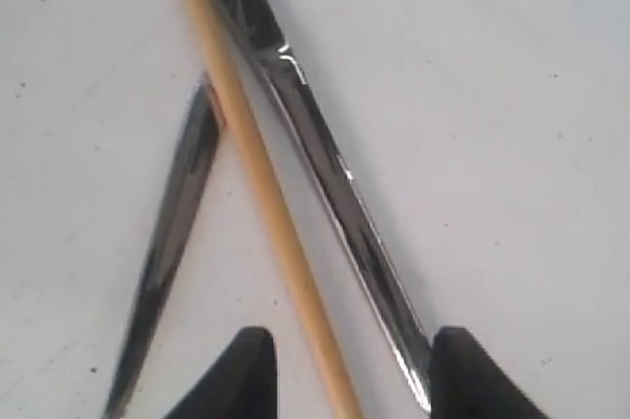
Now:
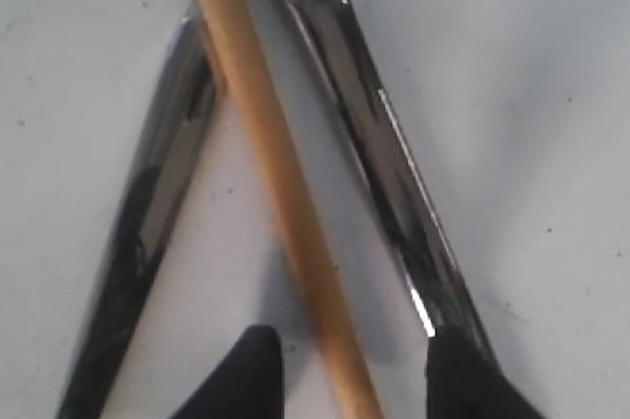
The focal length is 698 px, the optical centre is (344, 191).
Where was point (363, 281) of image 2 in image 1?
[324, 265]
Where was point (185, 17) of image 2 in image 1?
[198, 83]
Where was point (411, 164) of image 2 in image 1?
[353, 181]
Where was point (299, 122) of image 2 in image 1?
[274, 155]
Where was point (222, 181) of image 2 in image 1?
[223, 196]
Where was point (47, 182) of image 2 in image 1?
[106, 199]
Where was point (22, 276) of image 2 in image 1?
[90, 264]
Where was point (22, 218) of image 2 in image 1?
[89, 224]
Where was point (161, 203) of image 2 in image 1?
[182, 212]
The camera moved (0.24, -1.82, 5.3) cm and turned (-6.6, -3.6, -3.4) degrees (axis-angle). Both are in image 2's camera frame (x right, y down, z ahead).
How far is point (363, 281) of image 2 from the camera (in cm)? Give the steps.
Same point in image 1: (324, 265)
Lens distortion: small
Corrected for the turn = (324, 265) rotated by (6.6, 3.6, 3.4) degrees = (366, 184)
Disparity in y = 184 - 281 = -97 px
Pixels from centre = 184 - 191 = -7 px
Depth = (focal length · move down - pixels from centre · move ahead) / disparity = (698 · (-1.82) - (-7) · 5.3) / (-97) = (-1270.36 - (-37.1)) / (-97) = -1233.26 / (-97) = 12.7 cm
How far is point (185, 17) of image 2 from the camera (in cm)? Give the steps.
Same point in image 1: (198, 83)
Lens distortion: small
Corrected for the turn = (198, 83) rotated by (6.6, 3.6, 3.4) degrees = (249, -7)
Disparity in x = 249 - 185 = 64 px
Pixels from centre = 249 - 344 = -95 px
Depth = (focal length · move right - pixels from centre · move ahead) / disparity = (698 · 0.24 - (-95) · 5.3) / 64 = (167.52 - (-503.5)) / 64 = 671.02 / 64 = 10.5 cm
